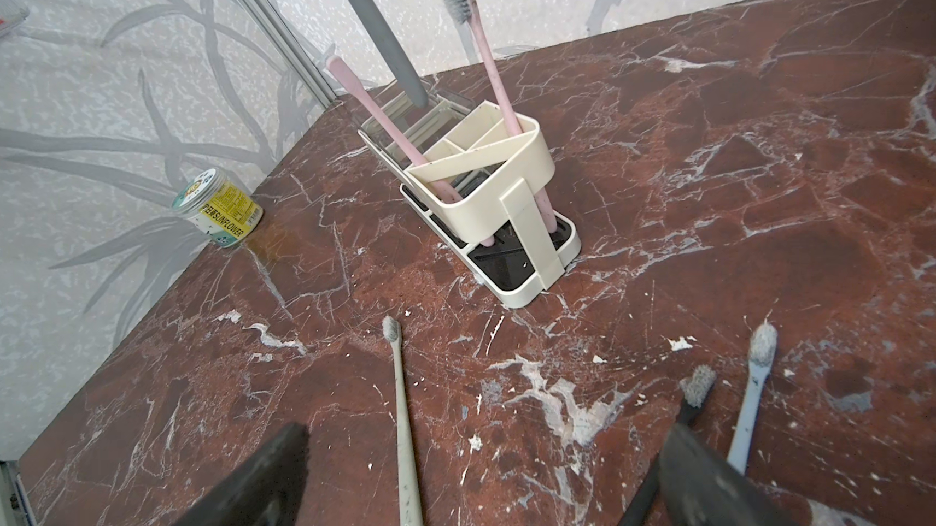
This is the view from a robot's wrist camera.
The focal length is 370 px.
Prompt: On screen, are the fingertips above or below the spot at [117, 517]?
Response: above

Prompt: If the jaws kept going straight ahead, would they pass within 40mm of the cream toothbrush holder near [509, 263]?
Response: nope

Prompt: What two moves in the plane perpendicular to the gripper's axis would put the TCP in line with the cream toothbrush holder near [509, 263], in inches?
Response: 0.9in to the right, 2.9in down

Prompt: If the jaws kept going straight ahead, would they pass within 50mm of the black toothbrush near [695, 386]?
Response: nope

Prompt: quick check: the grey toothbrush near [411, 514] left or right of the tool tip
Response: left

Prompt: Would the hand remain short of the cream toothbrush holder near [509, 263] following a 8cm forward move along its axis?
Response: yep

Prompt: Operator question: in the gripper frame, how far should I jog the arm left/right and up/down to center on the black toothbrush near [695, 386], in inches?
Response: 4.5in to the right, 2.8in down

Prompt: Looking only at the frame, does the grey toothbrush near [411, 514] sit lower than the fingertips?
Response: yep

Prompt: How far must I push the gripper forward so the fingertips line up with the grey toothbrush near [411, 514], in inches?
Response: ~2.6in

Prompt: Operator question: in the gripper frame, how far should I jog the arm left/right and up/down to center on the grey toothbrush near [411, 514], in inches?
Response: 1.7in to the left, 6.2in down

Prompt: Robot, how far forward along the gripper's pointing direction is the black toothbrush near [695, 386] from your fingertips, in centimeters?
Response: ~8.1cm

